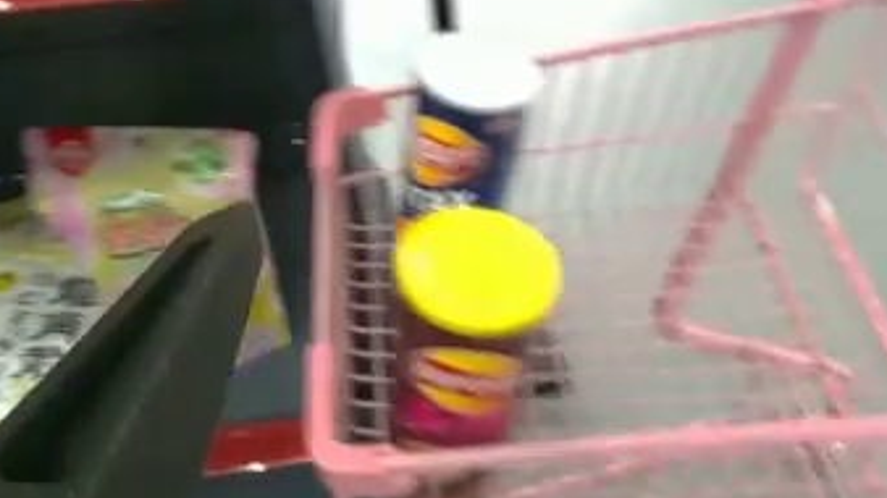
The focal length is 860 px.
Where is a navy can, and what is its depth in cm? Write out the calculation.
Position in the image: (478, 77)
Edges: (412, 128), (519, 141)
Size in the image = √((519 − 412)² + (141 − 128)²) = 108 px
Physical size ≈ 6.1 cm
Distance = focal length × physical size ÷ size in the image = 860 × 6.1 ÷ 108 = 48.6 cm
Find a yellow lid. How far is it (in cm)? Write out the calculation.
Position in the image: (478, 266)
Edges: (397, 272), (560, 272)
Size in the image = 560 − 397 = 163 px
Physical size ≈ 6.8 cm
Distance = focal length × physical size ÷ size in the image = 860 × 6.8 ÷ 163 = 35.9 cm
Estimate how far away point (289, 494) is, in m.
1.060
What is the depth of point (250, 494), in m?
1.060
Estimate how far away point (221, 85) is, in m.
0.787
